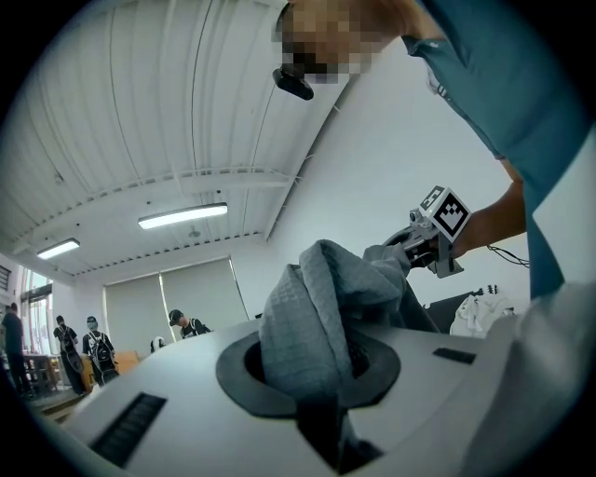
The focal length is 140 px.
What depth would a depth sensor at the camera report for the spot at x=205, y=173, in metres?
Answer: 1.75 m
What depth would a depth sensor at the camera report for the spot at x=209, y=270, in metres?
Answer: 2.91 m
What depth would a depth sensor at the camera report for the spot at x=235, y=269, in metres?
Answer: 3.08 m
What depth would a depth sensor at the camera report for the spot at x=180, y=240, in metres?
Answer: 2.76 m
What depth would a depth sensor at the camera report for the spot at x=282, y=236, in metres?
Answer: 3.09 m
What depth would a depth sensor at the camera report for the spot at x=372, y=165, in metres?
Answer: 1.19 m
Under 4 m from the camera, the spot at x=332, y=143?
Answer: yes
